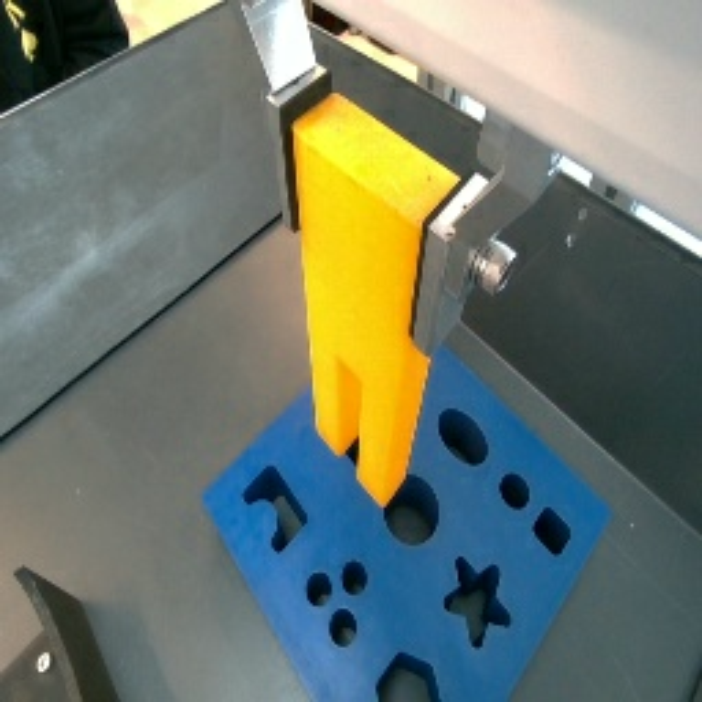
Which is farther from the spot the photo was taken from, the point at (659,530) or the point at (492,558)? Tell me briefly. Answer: The point at (659,530).
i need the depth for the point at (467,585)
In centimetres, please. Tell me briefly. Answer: 32.3 cm.
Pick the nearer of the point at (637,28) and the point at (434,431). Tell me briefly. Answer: The closer one is the point at (637,28).
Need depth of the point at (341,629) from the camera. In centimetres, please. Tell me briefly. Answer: 31.8 cm.
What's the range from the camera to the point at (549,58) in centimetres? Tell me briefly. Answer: The point at (549,58) sits about 6.7 cm away.
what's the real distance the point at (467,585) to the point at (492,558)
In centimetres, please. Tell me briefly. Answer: The distance is about 2.9 cm.
